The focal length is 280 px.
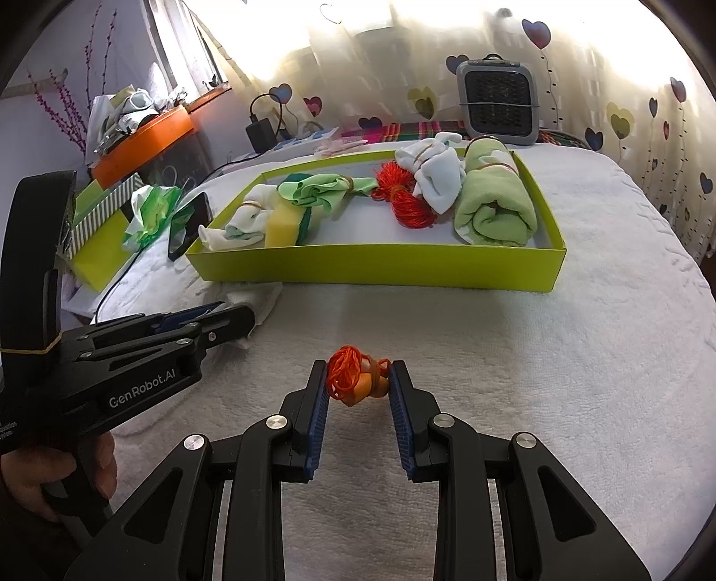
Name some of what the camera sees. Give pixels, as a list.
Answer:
- orange shelf (143, 139)

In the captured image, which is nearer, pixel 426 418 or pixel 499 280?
pixel 426 418

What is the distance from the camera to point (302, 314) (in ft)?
0.57

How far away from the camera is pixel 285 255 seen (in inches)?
6.65

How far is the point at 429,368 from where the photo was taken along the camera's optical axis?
129 mm

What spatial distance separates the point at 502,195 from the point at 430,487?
0.15 meters

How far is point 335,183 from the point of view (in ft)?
0.71

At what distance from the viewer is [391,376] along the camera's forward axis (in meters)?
0.10

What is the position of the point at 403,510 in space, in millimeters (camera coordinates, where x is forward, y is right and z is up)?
(88, 20, -87)

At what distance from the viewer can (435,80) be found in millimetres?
364

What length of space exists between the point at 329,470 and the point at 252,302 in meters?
0.13

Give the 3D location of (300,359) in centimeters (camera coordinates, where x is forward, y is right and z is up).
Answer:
(15.2, -3.1, -3.4)

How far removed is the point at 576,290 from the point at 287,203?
215mm

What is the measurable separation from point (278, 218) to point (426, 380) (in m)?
0.15

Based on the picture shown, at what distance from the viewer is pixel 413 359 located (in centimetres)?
13.5

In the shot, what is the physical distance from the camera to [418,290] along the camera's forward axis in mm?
163

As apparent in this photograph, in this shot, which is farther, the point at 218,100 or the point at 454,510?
the point at 218,100

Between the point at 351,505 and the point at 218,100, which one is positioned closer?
the point at 351,505
